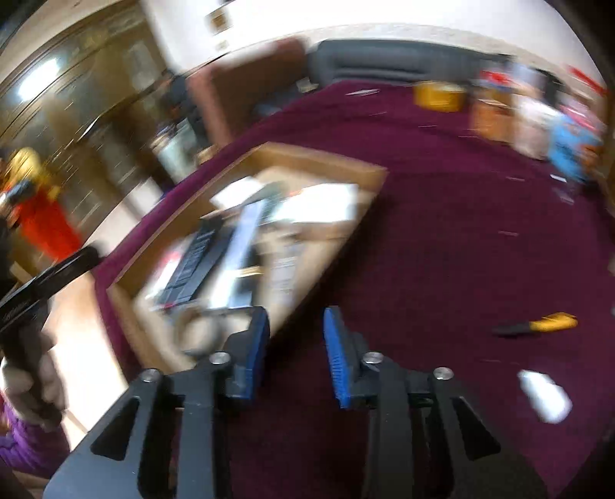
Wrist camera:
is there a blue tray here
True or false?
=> false
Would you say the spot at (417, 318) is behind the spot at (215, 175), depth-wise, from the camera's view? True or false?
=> false
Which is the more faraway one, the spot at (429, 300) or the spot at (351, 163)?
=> the spot at (351, 163)
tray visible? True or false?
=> true
